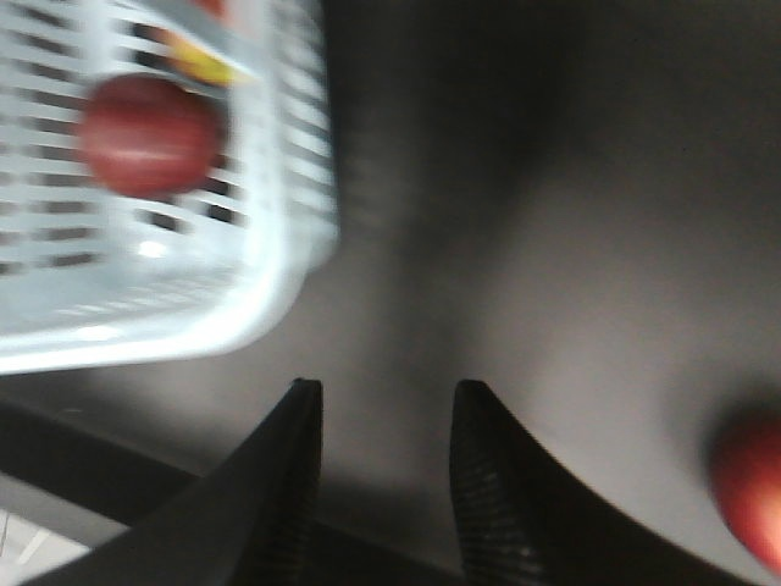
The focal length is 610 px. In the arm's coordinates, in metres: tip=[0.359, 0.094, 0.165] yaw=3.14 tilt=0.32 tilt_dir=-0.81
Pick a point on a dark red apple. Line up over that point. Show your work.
Dark red apple: at (148, 133)
Spot straight below the gripper: (480, 268)
Gap right in the image ≈ -0.183 m
Gap up in the image ≈ 0.076 m
Image right, in the arm's axes = (cos(yaw), sin(yaw)) = (cos(3.14), sin(3.14)) = (-1.000, 0.002)
Image up, in the arm's axes = (-sin(yaw), cos(yaw)) = (-0.002, -1.000)
Move = gap right × image right + gap up × image up = -0.183 × (-1.000, 0.002) + 0.076 × (-0.002, -1.000) = (0.183, -0.076) m
Goal = tip + move = (0.359, 0.094) + (0.183, -0.076) = (0.542, 0.018) m
Distance to move = √(0.183² + (-0.076)²) = 0.198 m
Lined up before moving (within 0.02 m)? 0.198 ≥ 0.02, so no
